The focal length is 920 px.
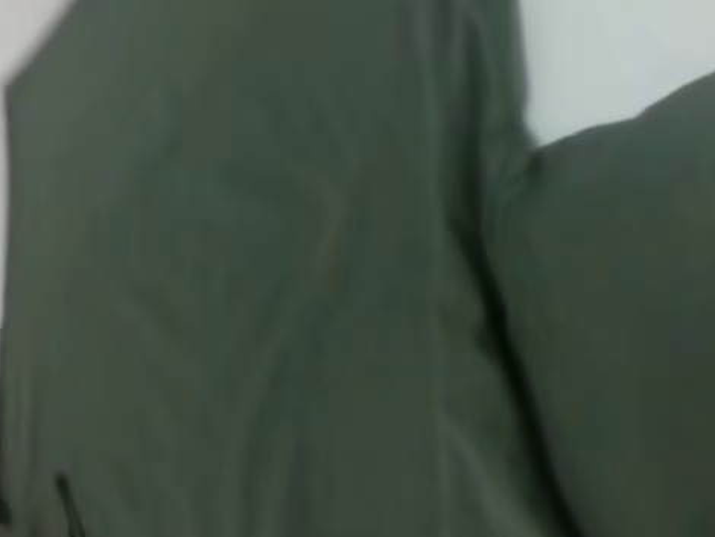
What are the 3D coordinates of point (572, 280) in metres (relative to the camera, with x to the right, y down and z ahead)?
(0.074, 0.004, 0.314)

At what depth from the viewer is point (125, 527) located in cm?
49.0

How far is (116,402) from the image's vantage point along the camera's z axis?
20.80 inches

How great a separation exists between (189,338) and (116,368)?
0.07 metres

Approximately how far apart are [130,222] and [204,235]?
8.8 centimetres

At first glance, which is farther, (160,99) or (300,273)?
(160,99)

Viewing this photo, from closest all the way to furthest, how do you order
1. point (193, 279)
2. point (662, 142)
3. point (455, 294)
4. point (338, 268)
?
1. point (662, 142)
2. point (455, 294)
3. point (338, 268)
4. point (193, 279)

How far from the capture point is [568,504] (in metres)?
0.29

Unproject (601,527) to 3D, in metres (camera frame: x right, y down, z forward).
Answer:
(0.075, 0.079, 0.284)

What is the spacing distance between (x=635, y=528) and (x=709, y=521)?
0.02 metres

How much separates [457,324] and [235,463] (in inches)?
5.69

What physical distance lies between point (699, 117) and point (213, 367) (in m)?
0.27

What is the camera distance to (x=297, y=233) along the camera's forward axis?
0.44m

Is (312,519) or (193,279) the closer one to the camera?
(312,519)

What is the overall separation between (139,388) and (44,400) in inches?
4.50

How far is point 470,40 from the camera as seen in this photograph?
377 millimetres

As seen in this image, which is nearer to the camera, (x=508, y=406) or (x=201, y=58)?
(x=508, y=406)

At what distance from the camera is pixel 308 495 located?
1.269ft

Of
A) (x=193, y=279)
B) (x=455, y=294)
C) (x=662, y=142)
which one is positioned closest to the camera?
(x=662, y=142)

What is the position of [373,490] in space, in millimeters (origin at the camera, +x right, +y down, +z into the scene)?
(6, 86, 359)

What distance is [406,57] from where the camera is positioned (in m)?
0.41

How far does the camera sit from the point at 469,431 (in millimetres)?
327

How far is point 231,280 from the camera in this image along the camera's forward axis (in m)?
0.47
